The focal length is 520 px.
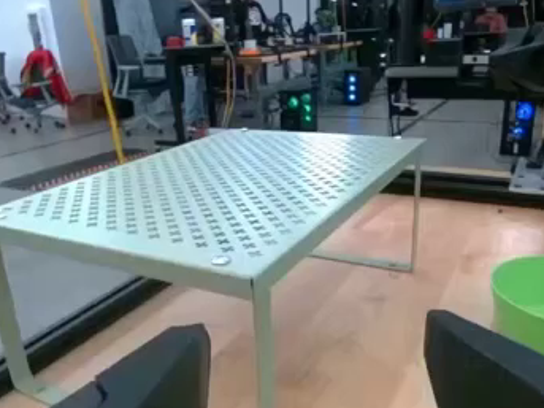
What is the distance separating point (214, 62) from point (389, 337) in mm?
4384

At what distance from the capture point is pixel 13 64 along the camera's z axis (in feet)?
16.69

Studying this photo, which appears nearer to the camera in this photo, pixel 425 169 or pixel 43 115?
pixel 425 169

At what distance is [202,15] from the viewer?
4343 mm

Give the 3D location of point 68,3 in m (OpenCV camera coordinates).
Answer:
(-2.030, -1.988, 5.219)

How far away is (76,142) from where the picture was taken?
5.20 metres

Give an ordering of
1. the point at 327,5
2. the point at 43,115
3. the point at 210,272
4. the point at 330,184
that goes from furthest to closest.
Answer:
the point at 43,115
the point at 327,5
the point at 330,184
the point at 210,272

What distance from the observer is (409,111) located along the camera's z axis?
1.25m

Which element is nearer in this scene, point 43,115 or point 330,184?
point 330,184

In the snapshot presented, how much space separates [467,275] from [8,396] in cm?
42.9

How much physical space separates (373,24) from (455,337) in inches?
200.70

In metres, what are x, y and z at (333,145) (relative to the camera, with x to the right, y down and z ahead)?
(0.058, -0.054, 0.489)

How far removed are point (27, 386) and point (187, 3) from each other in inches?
178.96

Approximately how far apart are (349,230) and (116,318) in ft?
1.03

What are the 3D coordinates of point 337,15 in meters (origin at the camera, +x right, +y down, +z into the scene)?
(0.591, -1.715, 4.813)

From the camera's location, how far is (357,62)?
5066 millimetres

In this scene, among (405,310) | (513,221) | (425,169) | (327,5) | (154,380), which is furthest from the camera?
(327,5)

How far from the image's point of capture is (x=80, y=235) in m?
0.29

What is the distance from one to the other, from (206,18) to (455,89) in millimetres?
3600

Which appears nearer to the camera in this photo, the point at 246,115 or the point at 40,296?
the point at 40,296

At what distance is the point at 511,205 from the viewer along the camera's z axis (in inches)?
28.03

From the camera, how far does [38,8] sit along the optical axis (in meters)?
5.09

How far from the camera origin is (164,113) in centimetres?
548.2
